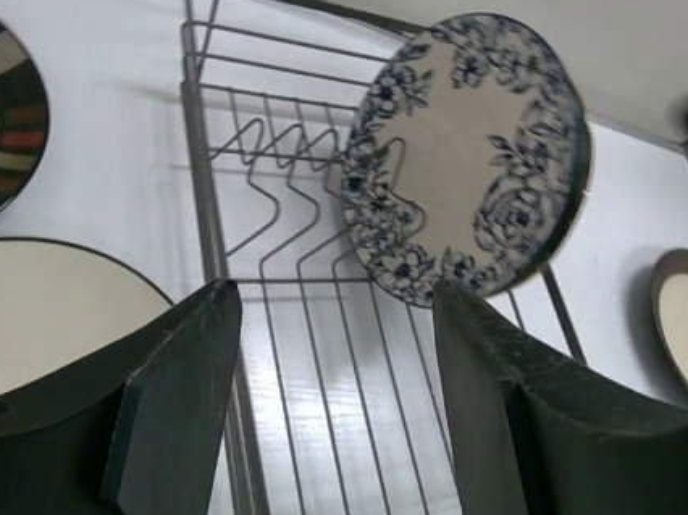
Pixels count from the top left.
rack position in the image: (323, 470)
3D dist point (381, 125) to point (31, 180) (cm): 26
dist point (125, 4) to point (285, 180) (cm): 21
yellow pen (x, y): No yellow pen in view.
